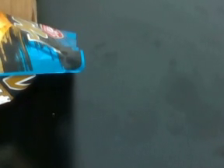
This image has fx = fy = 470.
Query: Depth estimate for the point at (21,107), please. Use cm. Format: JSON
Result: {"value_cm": 41.6}
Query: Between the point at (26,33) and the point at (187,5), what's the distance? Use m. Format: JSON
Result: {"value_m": 0.258}
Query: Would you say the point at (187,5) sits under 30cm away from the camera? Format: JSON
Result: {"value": false}
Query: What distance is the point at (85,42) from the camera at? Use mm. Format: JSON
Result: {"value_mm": 491}
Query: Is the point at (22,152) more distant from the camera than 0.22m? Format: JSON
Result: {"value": true}
